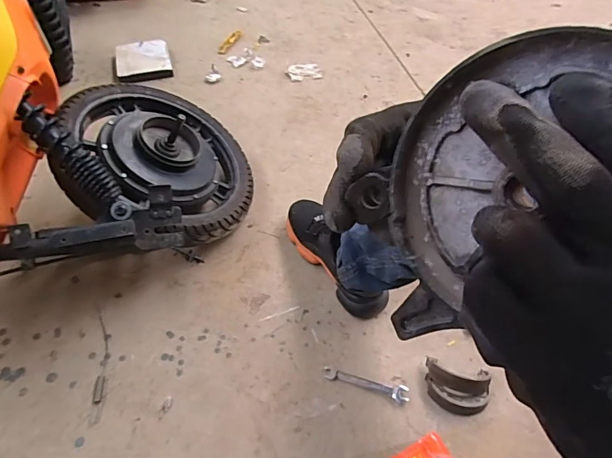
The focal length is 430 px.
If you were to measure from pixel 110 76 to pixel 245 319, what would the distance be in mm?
943

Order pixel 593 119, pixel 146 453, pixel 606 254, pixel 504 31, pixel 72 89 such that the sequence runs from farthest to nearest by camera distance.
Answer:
pixel 504 31, pixel 72 89, pixel 146 453, pixel 593 119, pixel 606 254

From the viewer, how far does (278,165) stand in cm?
101.5

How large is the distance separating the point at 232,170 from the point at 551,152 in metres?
0.818

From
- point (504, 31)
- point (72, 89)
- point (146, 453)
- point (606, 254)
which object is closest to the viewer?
point (606, 254)

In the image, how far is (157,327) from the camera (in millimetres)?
738

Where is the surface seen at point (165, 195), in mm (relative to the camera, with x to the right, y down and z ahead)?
(-220, -53, 669)

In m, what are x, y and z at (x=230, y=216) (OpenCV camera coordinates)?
(-0.144, -0.024, 0.817)

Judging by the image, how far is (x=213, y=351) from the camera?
28.00 inches

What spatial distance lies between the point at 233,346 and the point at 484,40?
1.394 m

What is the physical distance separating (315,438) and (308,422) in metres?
0.025

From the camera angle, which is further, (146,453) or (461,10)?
(461,10)

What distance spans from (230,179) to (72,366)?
44.9 centimetres

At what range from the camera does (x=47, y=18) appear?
3.561 ft

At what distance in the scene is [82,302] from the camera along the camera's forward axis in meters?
0.766

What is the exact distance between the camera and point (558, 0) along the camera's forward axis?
1.676 metres

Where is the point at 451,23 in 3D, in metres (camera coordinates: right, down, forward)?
(0.526, -0.745, 1.544)

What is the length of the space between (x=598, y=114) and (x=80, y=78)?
1.409 m

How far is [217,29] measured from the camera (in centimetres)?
148.0

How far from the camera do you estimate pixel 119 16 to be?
1530 mm

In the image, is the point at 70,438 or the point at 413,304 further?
the point at 70,438

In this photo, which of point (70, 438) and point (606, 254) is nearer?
point (606, 254)

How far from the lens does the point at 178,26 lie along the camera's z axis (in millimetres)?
1481
